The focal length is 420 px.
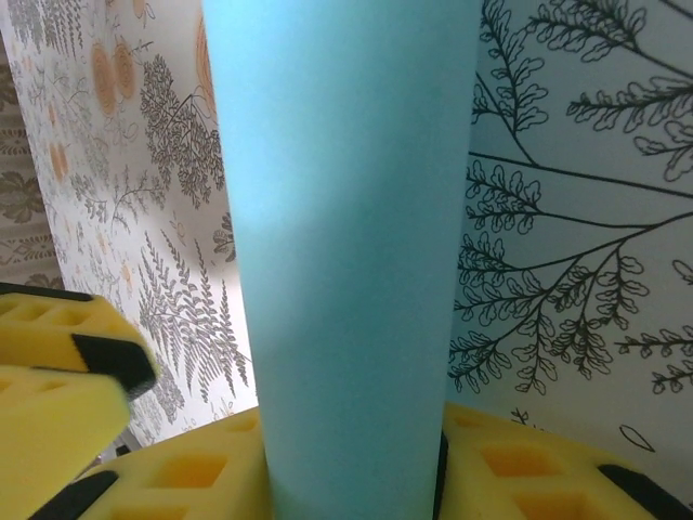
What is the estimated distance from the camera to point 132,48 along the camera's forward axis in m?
0.202

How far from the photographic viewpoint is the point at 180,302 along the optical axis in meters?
0.233

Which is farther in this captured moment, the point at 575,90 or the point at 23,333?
the point at 23,333

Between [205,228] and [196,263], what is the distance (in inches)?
0.99

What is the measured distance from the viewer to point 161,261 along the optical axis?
0.790 ft

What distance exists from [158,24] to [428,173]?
0.179 meters

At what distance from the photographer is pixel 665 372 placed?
6.8cm

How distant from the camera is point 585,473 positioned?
2.39 inches

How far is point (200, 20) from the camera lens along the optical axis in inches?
5.92

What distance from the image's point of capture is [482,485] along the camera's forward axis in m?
0.059

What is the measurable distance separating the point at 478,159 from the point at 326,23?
0.051 metres

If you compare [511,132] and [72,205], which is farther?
[72,205]

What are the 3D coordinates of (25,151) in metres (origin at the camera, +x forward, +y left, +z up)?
(0.553, 0.430, 0.144)

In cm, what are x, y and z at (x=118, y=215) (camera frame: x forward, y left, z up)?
(28.6, 15.8, 3.0)

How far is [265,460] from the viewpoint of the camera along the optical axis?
0.224ft

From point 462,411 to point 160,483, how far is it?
0.054 metres

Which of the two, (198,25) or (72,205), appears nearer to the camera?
(198,25)

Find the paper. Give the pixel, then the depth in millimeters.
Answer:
(347, 217), 49 millimeters
